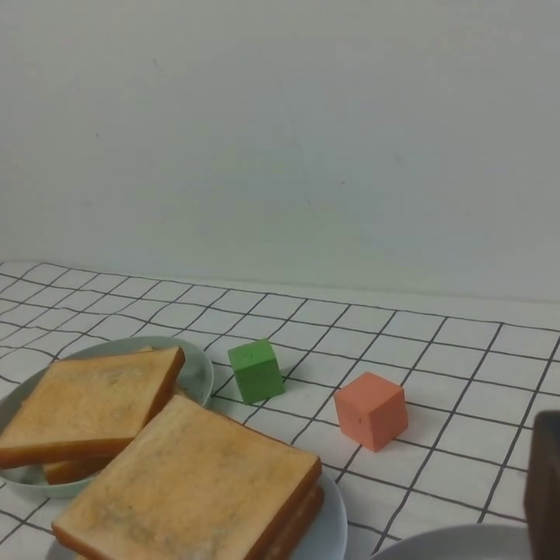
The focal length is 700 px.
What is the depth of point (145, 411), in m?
0.513
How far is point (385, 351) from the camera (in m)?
0.590
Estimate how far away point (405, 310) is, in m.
0.639
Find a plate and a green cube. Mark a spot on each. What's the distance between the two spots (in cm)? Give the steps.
Plate: pixel (24, 479), depth ~ 51.8 cm
Green cube: pixel (252, 356), depth ~ 55.6 cm
Difference across the image ~ 18.5 cm
Depth difference = 55.6 - 51.8 = 3.8 cm
Total distance = sqrt(difference across the image**2 + depth difference**2) = sqrt(18.5**2 + 3.8**2) = 18.9 cm
